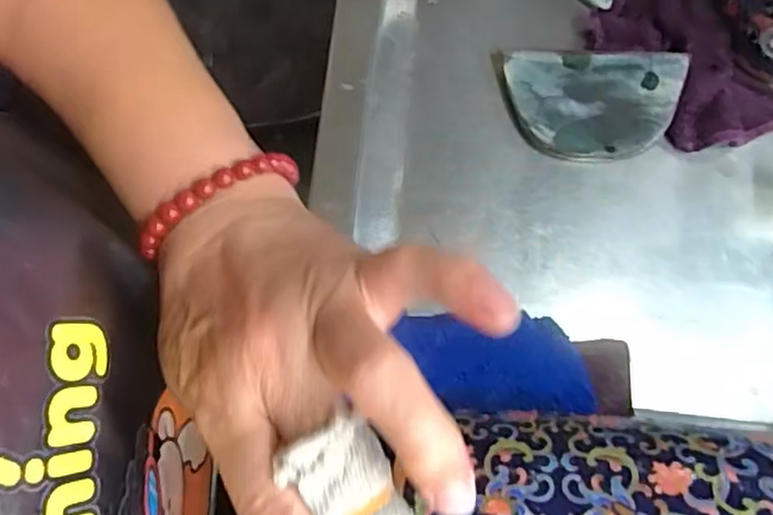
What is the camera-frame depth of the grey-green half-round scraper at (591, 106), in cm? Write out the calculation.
Edges: (496, 75), (686, 77)
Real size across the view ≈ 9.6 cm
Size in the image = √((686 − 496)² + (77 − 75)²) = 190 px
Focal length ≈ 690 px
Depth = focal length × real size / size in the image = 690 × 9.6 / 190 = 34.9 cm
